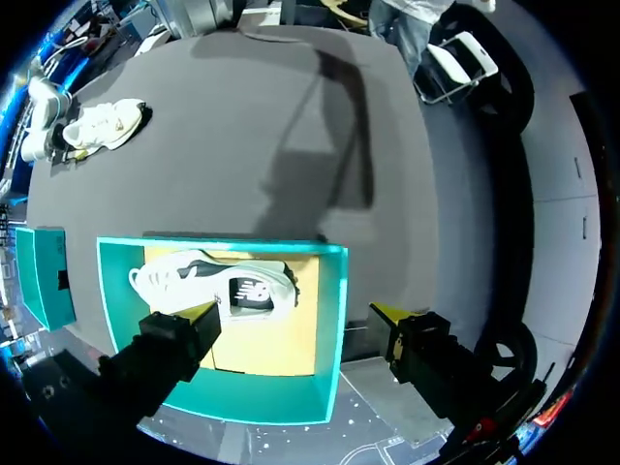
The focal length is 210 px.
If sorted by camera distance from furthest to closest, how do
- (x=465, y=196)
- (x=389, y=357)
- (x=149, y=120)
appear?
(x=465, y=196), (x=149, y=120), (x=389, y=357)

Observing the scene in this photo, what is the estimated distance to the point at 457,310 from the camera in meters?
1.25

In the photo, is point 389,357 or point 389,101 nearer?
point 389,357

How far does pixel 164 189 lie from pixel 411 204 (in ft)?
1.70

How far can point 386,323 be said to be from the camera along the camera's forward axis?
0.08m

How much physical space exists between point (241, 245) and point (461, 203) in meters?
1.70

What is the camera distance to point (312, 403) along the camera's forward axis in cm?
27.2

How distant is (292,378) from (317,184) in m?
0.40

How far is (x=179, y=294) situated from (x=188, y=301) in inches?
0.76

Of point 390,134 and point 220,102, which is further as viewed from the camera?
point 390,134

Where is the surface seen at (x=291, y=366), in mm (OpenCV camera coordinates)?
(-25, 276, 356)

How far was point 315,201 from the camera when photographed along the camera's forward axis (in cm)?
37.3

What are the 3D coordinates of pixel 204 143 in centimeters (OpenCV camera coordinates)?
(-19.7, -17.6, 35.0)

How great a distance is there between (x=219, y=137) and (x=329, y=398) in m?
0.50

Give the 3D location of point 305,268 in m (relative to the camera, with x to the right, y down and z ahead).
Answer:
(0.004, 0.066, 0.363)

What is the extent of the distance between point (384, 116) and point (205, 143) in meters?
0.39

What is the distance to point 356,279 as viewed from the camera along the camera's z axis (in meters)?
0.38

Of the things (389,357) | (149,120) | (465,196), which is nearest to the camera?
(389,357)

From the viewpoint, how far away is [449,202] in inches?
49.01

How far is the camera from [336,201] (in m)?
0.38

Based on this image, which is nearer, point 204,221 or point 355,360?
point 204,221

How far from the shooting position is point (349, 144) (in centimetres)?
38.2

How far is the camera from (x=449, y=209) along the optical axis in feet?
4.08
